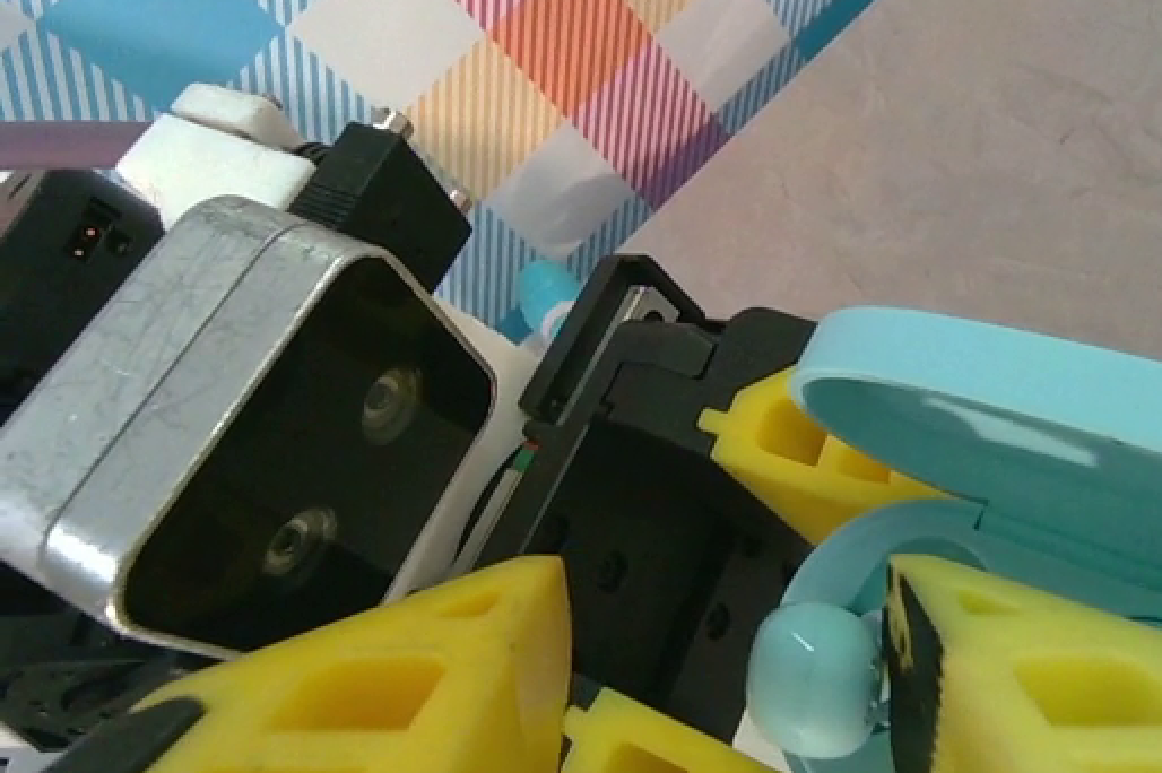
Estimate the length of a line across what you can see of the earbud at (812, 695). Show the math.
Physical size ≈ 1.6 cm
Edge pixels: (806, 758), (821, 605)
Size in the image = √((821 - 806)² + (758 - 605)²) = 154 px
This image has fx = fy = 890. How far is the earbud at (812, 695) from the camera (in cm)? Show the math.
Distance from the camera = focal length · physical size / size in the image = 890 · 1.6 / 154 = 9.2 cm
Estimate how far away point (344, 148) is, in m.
0.108
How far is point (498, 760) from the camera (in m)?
0.068
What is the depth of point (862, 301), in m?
0.501
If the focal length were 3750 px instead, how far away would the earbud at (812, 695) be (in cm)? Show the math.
Distance from the camera = focal length · physical size / size in the image = 3750 · 1.6 / 154 = 39.0 cm
